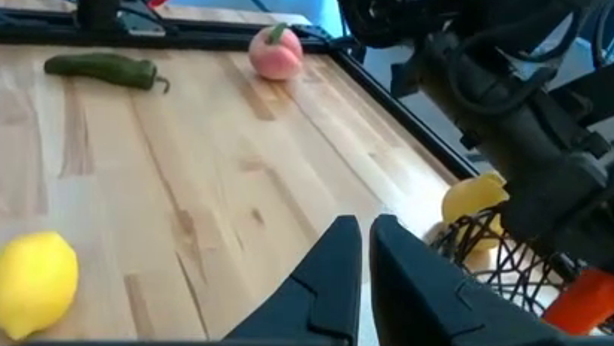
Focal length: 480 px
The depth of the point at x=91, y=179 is 0.465 m.
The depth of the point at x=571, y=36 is 0.282 m.
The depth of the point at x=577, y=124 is 0.292 m.
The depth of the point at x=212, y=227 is 0.448 m.
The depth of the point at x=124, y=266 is 0.389 m.
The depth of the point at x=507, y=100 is 0.294 m.
